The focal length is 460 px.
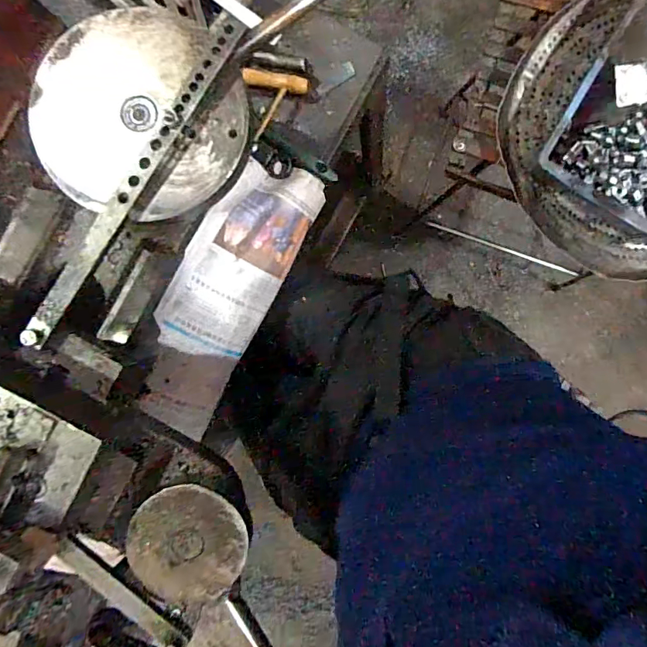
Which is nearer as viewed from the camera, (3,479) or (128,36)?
(3,479)

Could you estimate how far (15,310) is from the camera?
18.71 inches

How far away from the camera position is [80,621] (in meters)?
0.660

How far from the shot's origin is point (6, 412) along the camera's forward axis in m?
0.391

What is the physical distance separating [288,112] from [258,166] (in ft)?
0.244

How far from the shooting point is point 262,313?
57.7 centimetres

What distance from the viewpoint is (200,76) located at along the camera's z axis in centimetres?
40.5

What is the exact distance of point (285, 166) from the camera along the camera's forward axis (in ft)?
1.790

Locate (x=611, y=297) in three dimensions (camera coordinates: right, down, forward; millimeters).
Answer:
(798, -73, 1166)

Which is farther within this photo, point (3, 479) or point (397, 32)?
point (397, 32)

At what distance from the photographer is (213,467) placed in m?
0.434

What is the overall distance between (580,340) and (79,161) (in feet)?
4.082

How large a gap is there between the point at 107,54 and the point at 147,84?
42 mm

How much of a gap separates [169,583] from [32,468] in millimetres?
149

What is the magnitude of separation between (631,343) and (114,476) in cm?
126.4

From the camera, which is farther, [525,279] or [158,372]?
[525,279]

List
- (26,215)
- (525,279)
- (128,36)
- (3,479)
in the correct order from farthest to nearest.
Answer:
(525,279)
(26,215)
(128,36)
(3,479)

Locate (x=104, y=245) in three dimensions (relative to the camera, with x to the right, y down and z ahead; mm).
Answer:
(-190, -71, 427)

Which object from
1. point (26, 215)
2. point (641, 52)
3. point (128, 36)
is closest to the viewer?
point (128, 36)

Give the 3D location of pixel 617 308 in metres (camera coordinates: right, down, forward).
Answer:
(0.815, -0.043, 1.166)

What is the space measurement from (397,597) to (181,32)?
56.8 cm

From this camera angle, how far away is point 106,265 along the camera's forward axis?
1.557 feet

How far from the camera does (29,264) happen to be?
476 mm
